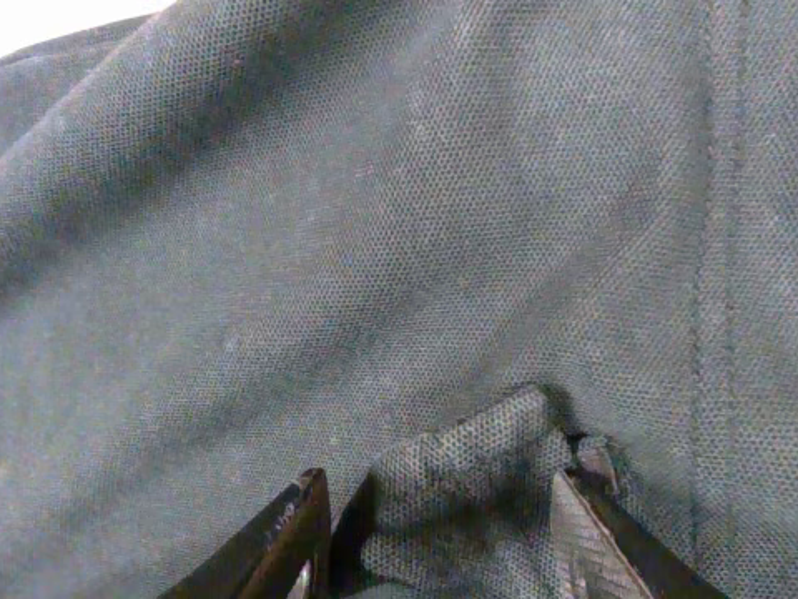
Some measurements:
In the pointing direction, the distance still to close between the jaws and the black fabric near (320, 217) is 0.038 m.
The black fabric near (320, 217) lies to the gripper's left.
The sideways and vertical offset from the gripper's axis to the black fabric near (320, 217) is 0.028 m to the left and 0.039 m up.
